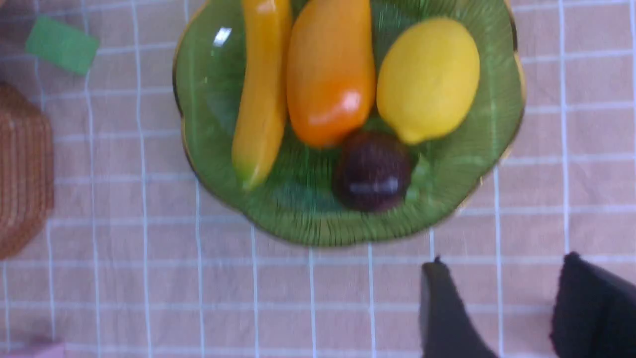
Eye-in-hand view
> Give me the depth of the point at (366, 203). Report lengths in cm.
31.2
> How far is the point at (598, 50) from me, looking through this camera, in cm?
33.8
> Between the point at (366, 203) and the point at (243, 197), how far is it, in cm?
10.1
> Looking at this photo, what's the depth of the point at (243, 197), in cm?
35.2
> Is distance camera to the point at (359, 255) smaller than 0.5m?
yes
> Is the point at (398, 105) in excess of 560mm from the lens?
no
